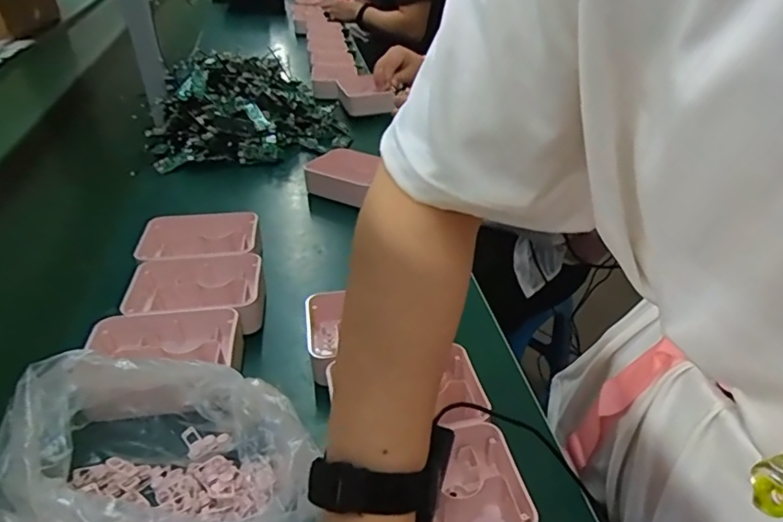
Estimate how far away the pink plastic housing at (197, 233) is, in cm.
64.0
